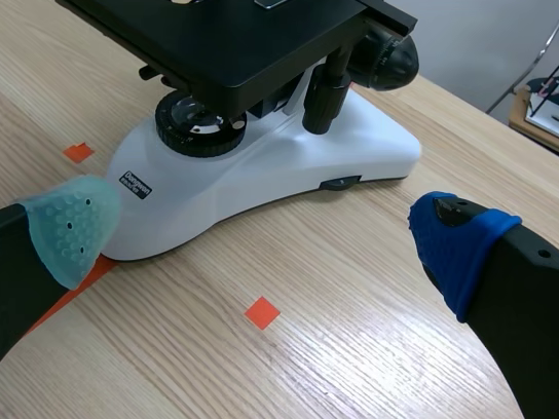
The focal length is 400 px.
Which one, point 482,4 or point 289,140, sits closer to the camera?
point 289,140

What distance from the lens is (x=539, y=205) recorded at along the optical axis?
1.401 feet

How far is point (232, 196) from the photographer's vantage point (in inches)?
12.02

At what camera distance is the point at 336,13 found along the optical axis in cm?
21.0

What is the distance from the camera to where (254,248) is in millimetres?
335

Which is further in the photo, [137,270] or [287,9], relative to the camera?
[137,270]

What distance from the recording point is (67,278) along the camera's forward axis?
0.101 metres

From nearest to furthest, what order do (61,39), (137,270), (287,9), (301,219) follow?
(287,9), (137,270), (301,219), (61,39)

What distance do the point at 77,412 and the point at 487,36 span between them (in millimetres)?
1426

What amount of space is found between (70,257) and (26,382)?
0.675 ft

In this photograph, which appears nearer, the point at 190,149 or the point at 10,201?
the point at 190,149

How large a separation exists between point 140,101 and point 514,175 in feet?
1.376

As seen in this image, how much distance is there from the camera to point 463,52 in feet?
4.243

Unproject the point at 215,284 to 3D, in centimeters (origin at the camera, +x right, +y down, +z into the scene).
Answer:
(-4.9, 5.7, 30.9)

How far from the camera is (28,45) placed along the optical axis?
42.6cm

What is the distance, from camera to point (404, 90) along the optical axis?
1.662ft

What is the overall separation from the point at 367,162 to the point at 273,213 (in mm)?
96

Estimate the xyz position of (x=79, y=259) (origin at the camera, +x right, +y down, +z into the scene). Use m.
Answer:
(-0.050, 0.013, 0.103)

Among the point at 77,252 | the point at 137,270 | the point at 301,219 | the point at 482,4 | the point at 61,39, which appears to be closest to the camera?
the point at 77,252

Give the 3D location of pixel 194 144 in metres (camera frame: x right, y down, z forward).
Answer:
(-0.058, -0.045, 0.277)

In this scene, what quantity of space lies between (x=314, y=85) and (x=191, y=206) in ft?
0.396

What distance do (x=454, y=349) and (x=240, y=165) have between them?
22.0 centimetres

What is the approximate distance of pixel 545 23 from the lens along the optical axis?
3.726ft
